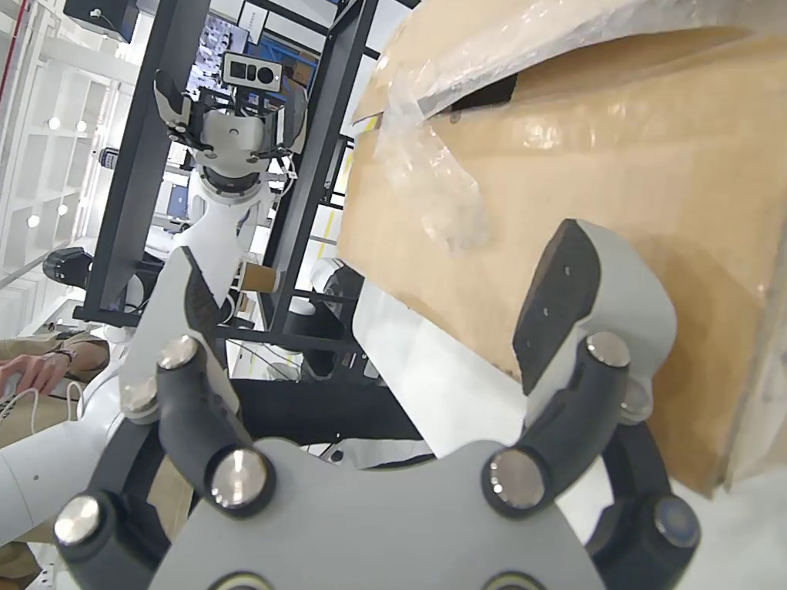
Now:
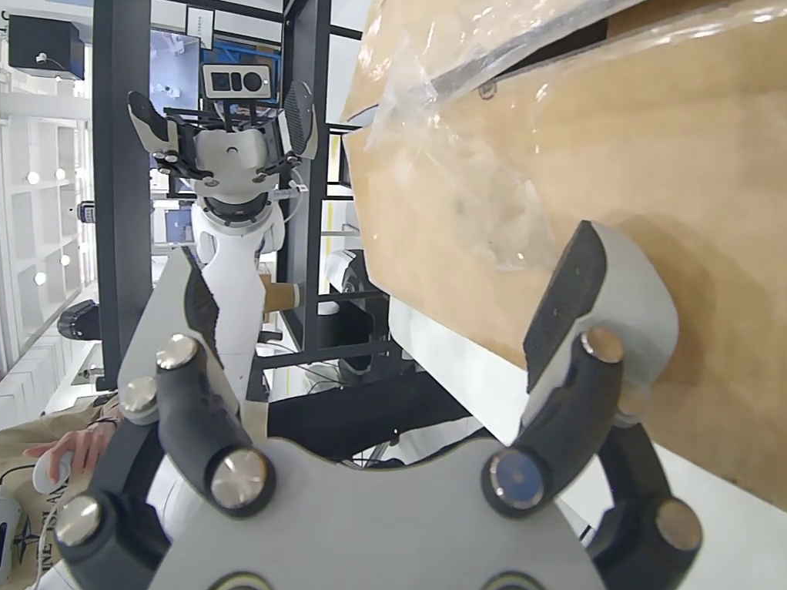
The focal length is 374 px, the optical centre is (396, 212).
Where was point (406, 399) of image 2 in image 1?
[353, 411]
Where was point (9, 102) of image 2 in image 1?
[52, 47]
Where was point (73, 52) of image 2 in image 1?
[126, 16]
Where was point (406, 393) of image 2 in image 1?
[355, 406]
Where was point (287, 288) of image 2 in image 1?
[269, 272]
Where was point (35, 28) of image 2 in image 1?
out of view
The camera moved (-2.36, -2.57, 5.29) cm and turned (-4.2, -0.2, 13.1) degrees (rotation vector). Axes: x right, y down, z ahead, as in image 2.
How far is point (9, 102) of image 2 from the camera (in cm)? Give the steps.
Match in image 1: (52, 47)
Lens distortion: too large to triangulate
Estimated depth ≈ 359.0 cm
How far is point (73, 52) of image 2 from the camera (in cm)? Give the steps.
Match in image 1: (126, 16)
Lens distortion: too large to triangulate
Estimated depth ≈ 276.4 cm
